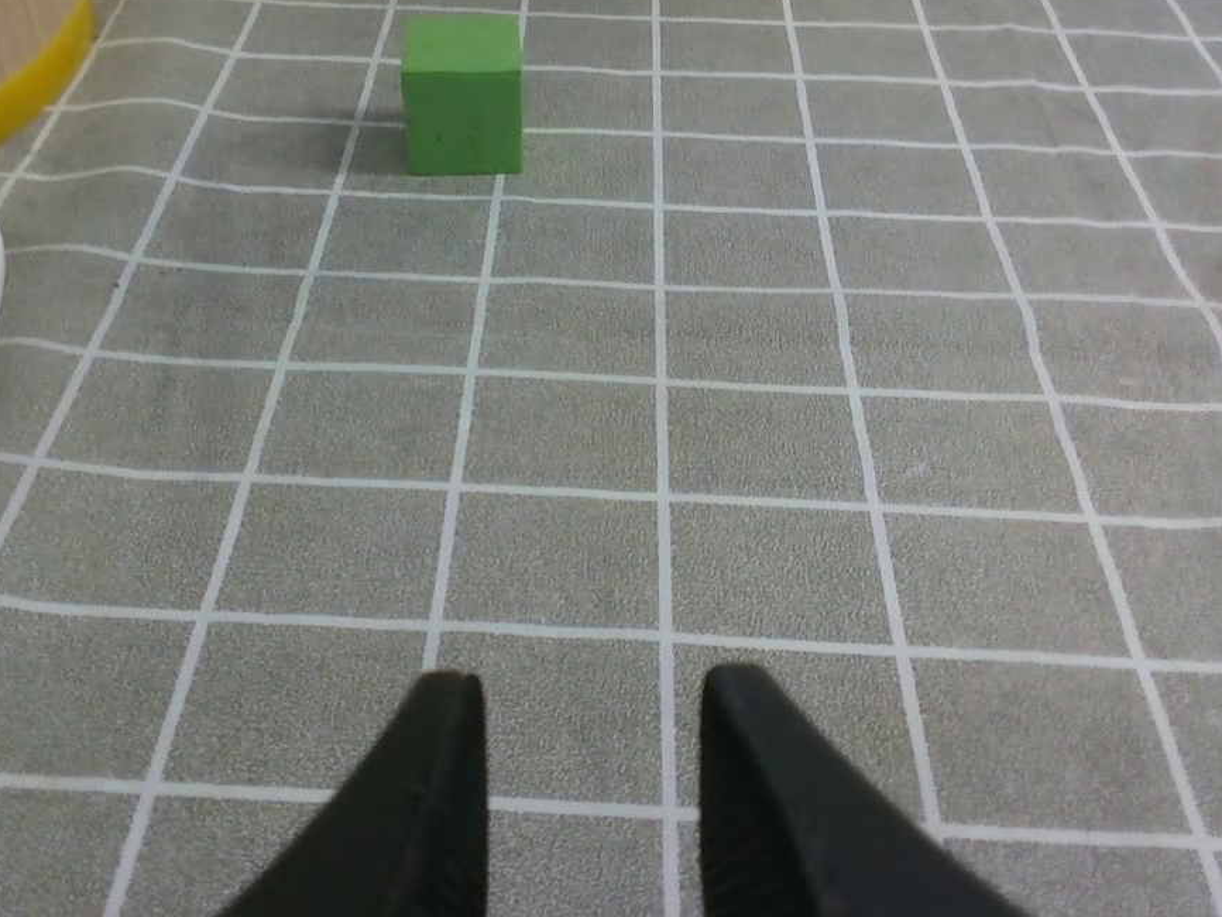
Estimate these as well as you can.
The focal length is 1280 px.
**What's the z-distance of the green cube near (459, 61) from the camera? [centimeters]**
approx. 36.7 centimeters

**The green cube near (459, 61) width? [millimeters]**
approx. 34 millimeters

